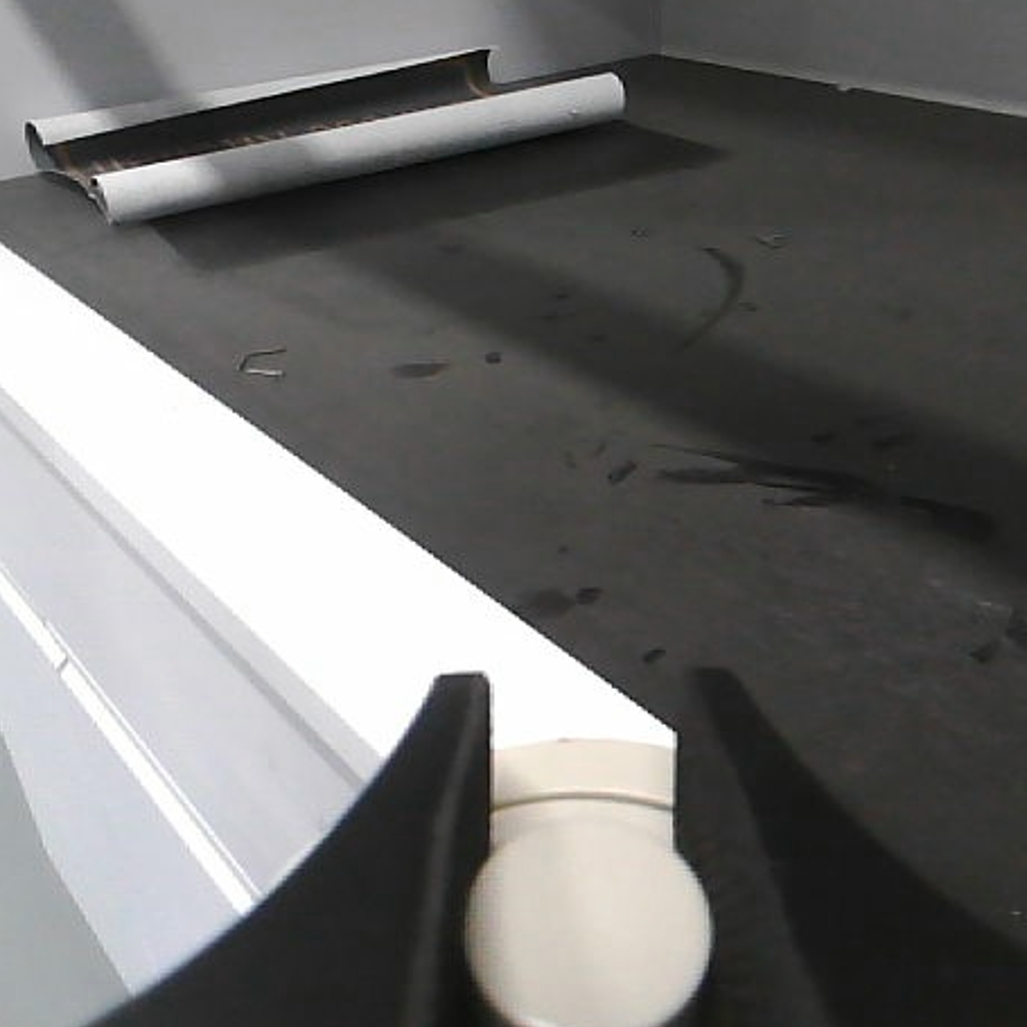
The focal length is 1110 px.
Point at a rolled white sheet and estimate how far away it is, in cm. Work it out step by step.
Position in the image: (330, 136)
Edges: (54, 176), (622, 83)
Apparent span = √((622 − 54)² + (176 − 83)²) = 576 px
Actual span ≈ 44.3 cm
Distance from the camera = focal length × actual span ÷ apparent span = 1110 × 44.3 ÷ 576 = 85.4 cm
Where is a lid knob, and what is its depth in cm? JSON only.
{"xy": [590, 933], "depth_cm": 9.1}
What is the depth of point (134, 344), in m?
0.53
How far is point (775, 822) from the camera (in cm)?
8.9
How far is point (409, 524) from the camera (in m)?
0.42
